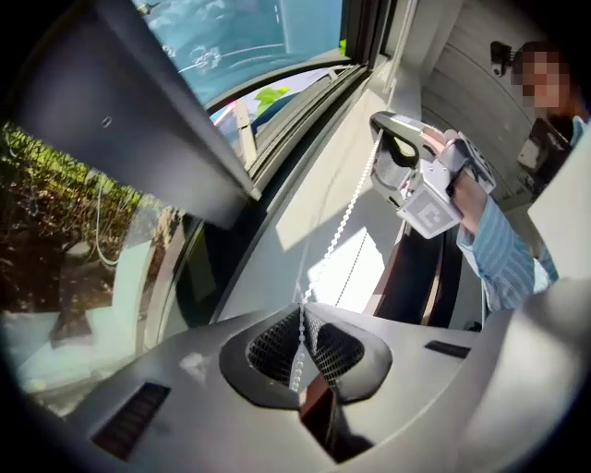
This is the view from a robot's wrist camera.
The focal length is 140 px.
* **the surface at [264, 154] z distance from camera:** 230 millimetres
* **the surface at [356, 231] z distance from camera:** 269 millimetres
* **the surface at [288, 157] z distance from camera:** 267 millimetres
